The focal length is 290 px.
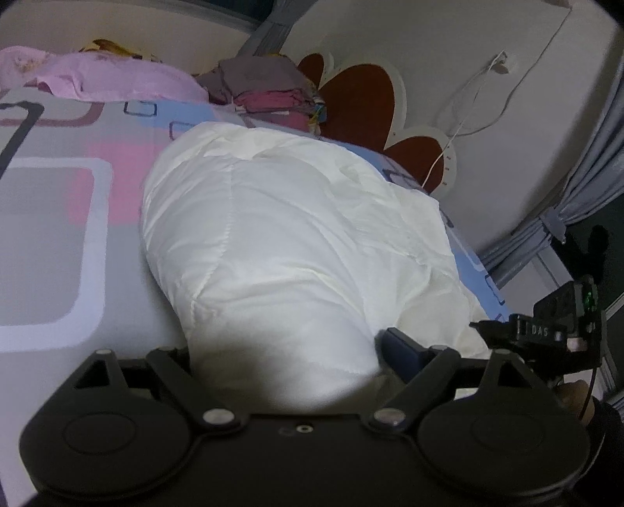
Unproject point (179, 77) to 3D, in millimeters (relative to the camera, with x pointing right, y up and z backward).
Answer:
(-348, 514, -597)

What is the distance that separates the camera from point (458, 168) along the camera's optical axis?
1135mm

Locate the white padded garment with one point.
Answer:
(296, 249)

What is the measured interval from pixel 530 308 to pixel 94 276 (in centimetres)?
134.9

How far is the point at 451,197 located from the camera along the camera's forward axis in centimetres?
117.8

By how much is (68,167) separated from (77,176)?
20mm

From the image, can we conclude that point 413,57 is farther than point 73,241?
Yes

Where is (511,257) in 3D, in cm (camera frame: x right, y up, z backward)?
(76.5, 5.1, -91.9)

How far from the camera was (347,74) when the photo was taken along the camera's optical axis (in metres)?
1.387

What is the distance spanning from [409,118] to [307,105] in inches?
20.19

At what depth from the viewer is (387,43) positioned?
1254mm

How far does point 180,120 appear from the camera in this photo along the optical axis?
0.409 m

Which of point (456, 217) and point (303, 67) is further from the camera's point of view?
point (303, 67)

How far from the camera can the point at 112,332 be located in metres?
0.152

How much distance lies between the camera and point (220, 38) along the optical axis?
50.38 inches

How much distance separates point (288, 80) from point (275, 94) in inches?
6.24

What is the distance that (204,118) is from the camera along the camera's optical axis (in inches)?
18.06

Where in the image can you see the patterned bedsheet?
[51,242]

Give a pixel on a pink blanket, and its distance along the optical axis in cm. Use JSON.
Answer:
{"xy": [116, 76], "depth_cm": 43.2}
